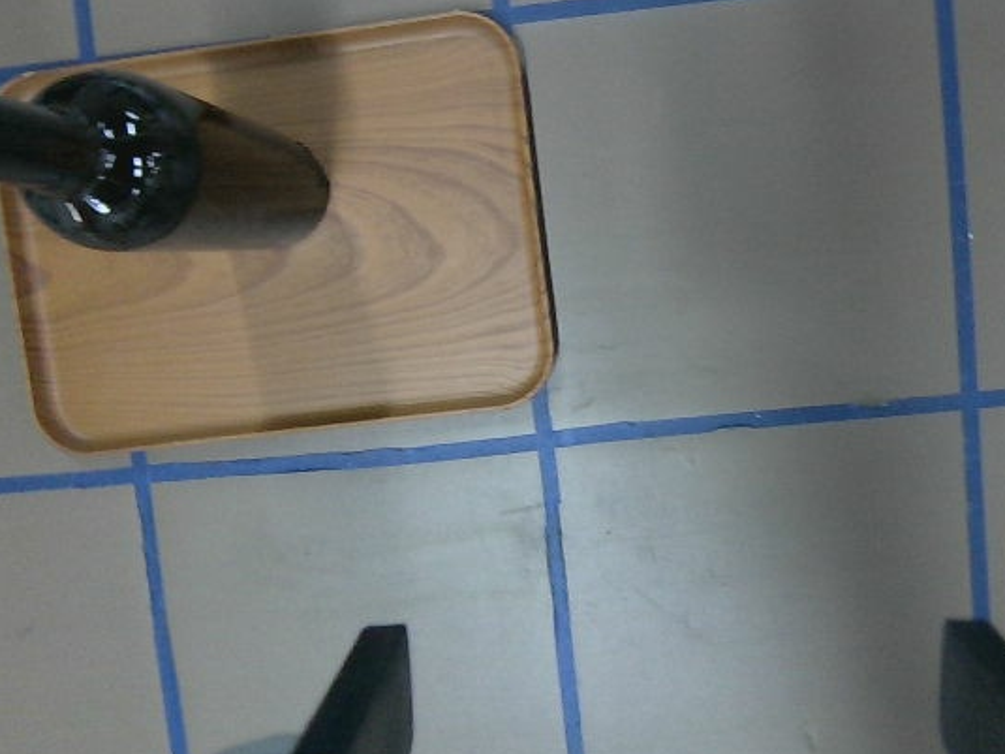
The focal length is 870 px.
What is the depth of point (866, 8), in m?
0.478
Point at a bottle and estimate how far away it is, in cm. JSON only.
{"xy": [123, 162], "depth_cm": 32.0}
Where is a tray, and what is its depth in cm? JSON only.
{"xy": [406, 309], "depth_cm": 50.0}
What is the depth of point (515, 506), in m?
0.508
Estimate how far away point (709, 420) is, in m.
0.499
